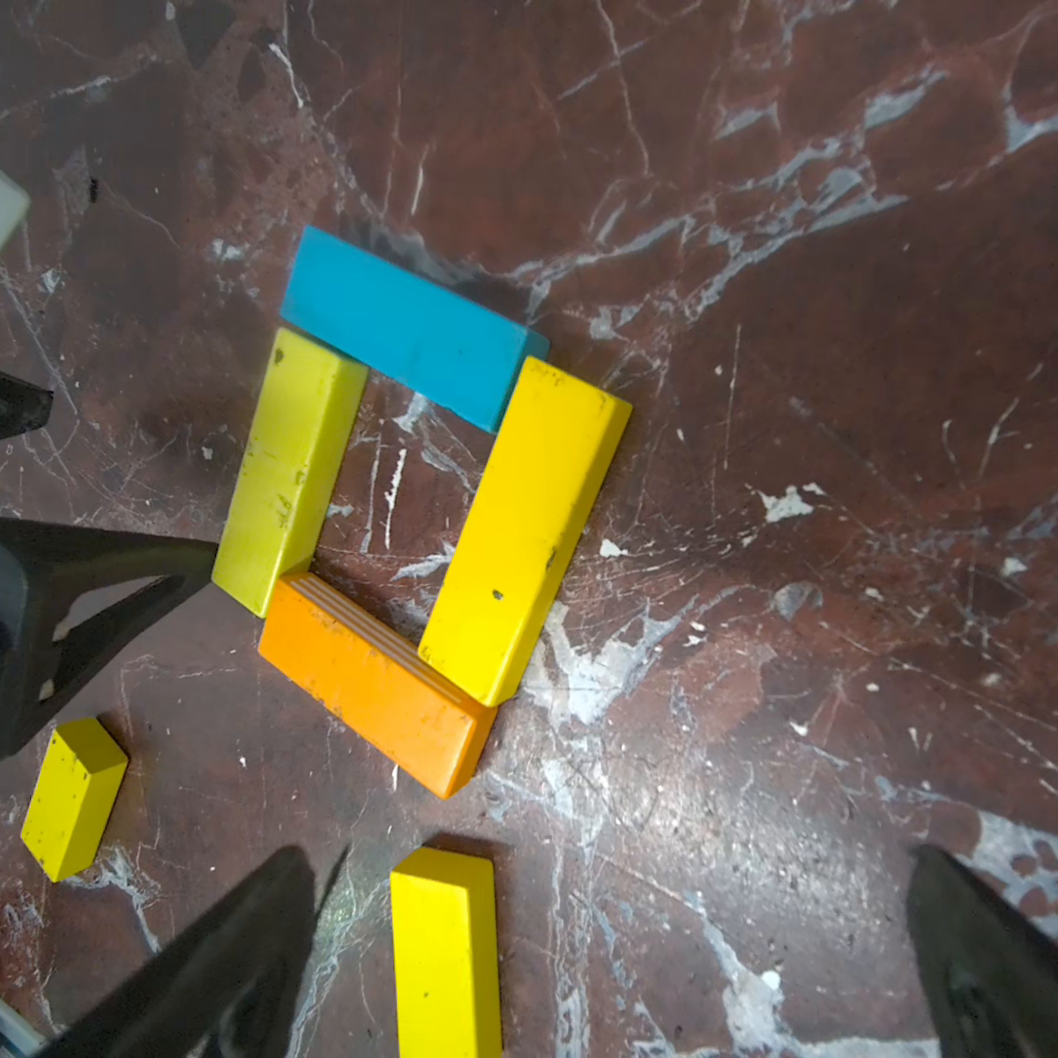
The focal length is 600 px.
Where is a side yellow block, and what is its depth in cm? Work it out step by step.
Location: (81, 773)
Endpoints: (47, 875), (98, 722)
Size in pixels = √((98 - 47)² + (875 - 722)²) = 161 px
Real size ≈ 6.7 cm
Depth = focal length · real size / size in pixels = 600 · 6.7 / 161 = 25.0 cm
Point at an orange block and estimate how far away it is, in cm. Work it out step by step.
Location: (328, 644)
Endpoints: (271, 601), (477, 762)
Size in pixels = √((477 - 271)² + (762 - 601)²) = 261 px
Real size ≈ 8.9 cm
Depth = focal length · real size / size in pixels = 600 · 8.9 / 261 = 20.5 cm
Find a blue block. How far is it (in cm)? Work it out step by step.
Location: (387, 317)
Endpoints: (386, 374), (431, 282)
Size in pixels = √((431 - 386)² + (374 - 282)²) = 102 px
Real size ≈ 2.9 cm
Depth = focal length · real size / size in pixels = 600 · 2.9 / 102 = 17.1 cm
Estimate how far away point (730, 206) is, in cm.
15.6
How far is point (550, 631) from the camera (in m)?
0.182
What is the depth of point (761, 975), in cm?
16.3
